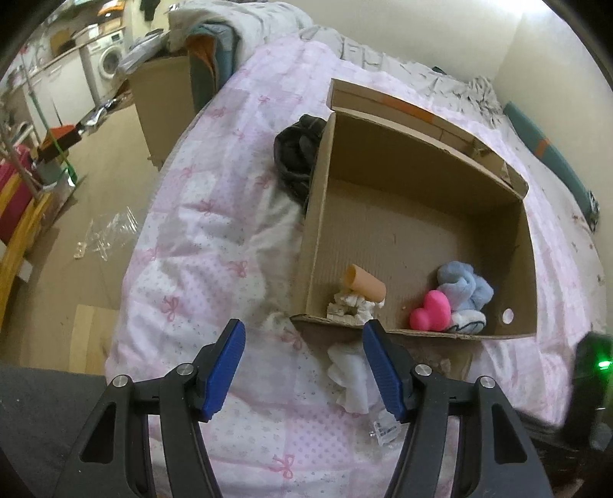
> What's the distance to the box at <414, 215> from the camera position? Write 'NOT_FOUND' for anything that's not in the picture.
290 mm
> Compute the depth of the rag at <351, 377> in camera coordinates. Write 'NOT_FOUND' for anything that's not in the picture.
178 mm
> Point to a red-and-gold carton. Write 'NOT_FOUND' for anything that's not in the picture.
NOT_FOUND
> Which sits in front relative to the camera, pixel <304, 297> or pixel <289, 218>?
pixel <304, 297>
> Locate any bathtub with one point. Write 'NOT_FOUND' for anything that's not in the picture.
NOT_FOUND
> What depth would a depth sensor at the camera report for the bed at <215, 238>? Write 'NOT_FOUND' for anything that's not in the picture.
252 mm
